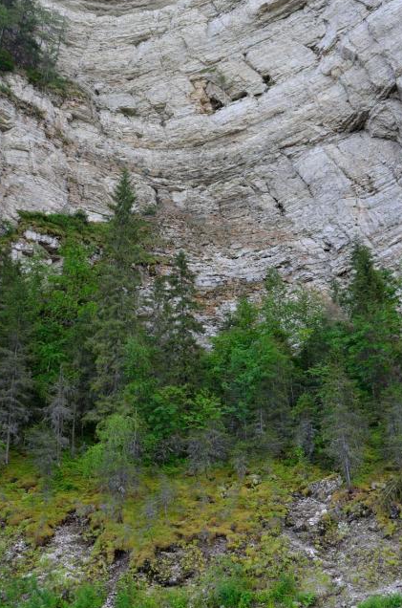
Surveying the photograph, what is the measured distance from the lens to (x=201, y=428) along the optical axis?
2372 cm

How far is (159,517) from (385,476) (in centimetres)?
793

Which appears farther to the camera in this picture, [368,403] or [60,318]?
[60,318]

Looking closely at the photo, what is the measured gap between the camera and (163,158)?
151 ft

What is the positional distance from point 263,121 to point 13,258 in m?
21.6

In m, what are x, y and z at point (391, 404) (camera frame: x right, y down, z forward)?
(7.62, 4.04, 23.29)

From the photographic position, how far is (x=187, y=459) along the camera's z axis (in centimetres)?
2395

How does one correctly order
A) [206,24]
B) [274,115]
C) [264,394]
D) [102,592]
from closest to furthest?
1. [102,592]
2. [264,394]
3. [274,115]
4. [206,24]

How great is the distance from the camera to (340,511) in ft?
63.8

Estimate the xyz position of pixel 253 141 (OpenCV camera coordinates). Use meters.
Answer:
(3.94, -12.22, 43.74)

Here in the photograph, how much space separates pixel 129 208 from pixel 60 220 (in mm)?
9422

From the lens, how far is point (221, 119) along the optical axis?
45.8 metres

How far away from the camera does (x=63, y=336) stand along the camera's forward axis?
93.9 feet

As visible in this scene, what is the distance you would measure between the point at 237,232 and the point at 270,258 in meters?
3.53

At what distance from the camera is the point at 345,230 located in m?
37.4

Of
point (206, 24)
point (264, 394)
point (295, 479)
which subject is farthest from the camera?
point (206, 24)

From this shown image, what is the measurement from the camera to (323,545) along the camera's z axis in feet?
59.8

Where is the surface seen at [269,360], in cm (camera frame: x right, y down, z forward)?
(312, 258, 2634)

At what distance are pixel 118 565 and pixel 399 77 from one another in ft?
115

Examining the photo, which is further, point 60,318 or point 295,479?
point 60,318

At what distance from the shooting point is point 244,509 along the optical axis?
66.0 ft

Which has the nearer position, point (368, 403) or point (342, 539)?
point (342, 539)

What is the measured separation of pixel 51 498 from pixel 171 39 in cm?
4416
